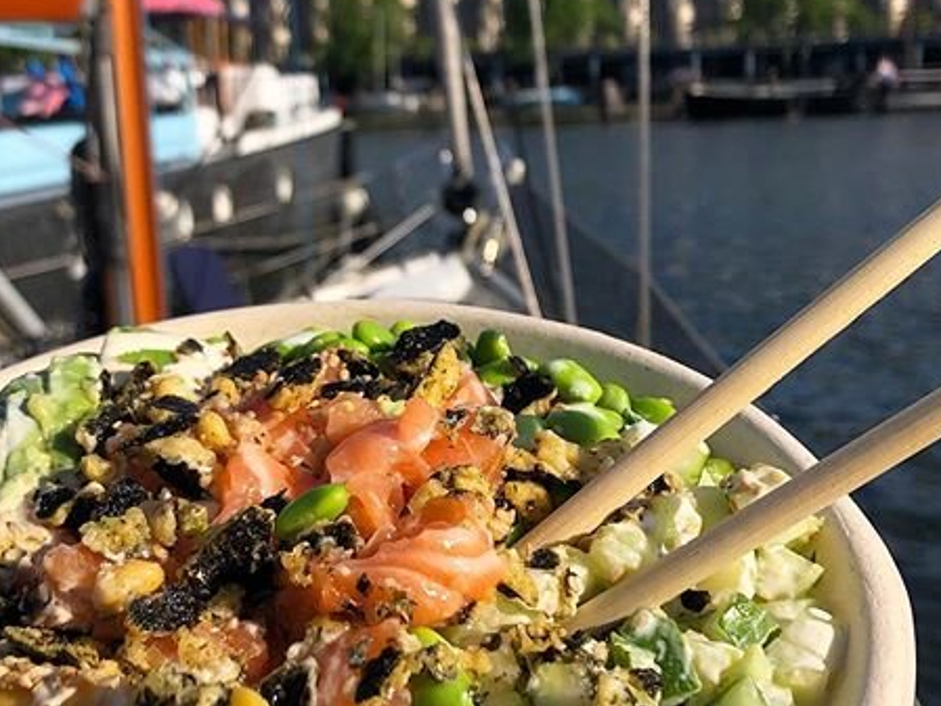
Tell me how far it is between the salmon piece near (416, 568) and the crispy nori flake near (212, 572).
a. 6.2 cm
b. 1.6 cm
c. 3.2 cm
c. 3.2 cm
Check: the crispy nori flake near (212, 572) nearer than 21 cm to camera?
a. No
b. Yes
a. No
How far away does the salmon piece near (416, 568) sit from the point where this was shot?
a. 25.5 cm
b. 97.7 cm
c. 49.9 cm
a. 25.5 cm
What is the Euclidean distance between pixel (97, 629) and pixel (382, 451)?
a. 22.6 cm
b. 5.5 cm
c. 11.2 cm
b. 5.5 cm
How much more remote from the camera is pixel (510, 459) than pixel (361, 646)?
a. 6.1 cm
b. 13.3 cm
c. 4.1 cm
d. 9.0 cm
c. 4.1 cm
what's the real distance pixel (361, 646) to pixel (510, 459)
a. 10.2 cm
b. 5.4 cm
b. 5.4 cm
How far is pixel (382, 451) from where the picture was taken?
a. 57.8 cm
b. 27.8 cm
b. 27.8 cm
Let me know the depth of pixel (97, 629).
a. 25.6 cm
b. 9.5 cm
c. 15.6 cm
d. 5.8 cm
a. 25.6 cm
